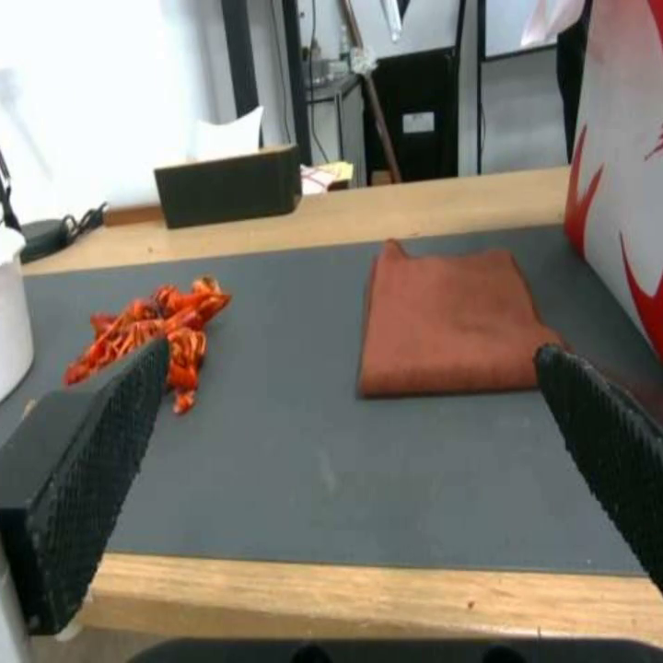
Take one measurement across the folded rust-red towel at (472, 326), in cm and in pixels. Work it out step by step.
Real size ~ 14.8 cm
Opposite edges: (364, 317), (559, 334)
Size in pixels = sqrt((559 - 364)**2 + (334 - 317)**2) = 196 px
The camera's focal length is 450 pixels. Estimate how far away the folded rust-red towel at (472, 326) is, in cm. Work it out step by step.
Depth = focal length * real size / size in pixels = 450 * 14.8 / 196 = 34.0 cm
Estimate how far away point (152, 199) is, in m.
0.904
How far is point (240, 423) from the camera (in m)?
0.333
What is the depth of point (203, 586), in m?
0.233
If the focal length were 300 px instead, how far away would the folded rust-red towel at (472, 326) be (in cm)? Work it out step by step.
Depth = focal length * real size / size in pixels = 300 * 14.8 / 196 = 22.7 cm
